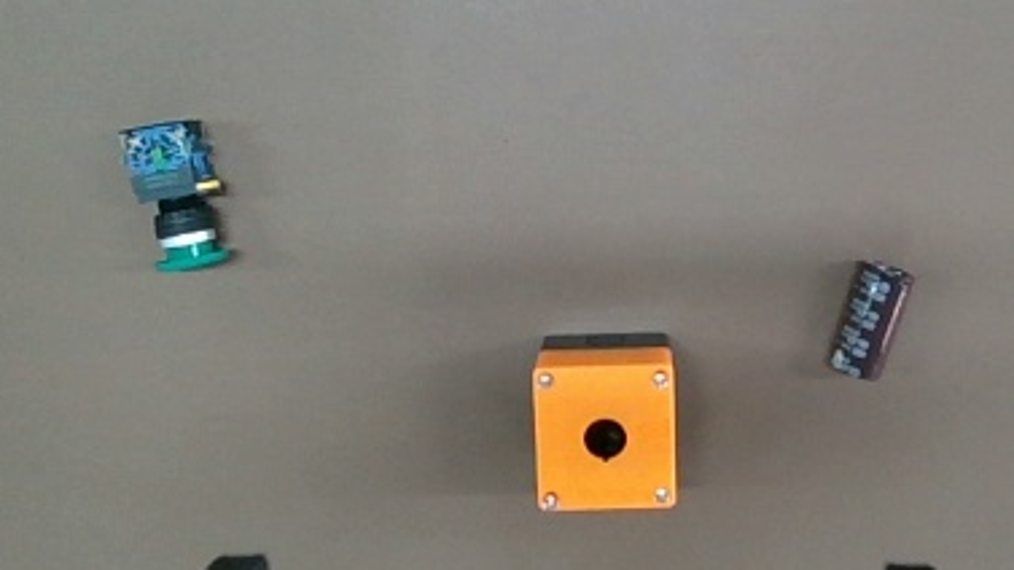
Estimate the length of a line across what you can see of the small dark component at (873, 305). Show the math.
Actual size ≈ 6.4 cm
Opposite edges: (851, 373), (887, 264)
Apparent size = sqrt((887 - 851)^2 + (373 - 264)^2) = 115 px
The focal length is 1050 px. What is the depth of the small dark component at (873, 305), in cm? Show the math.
Depth = focal length * actual size / apparent size = 1050 * 6.4 / 115 = 58.4 cm
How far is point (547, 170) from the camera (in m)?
0.574
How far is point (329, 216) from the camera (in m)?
0.575
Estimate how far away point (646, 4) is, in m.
0.560
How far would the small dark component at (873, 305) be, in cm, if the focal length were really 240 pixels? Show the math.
Depth = focal length * actual size / apparent size = 240 * 6.4 / 115 = 13.4 cm
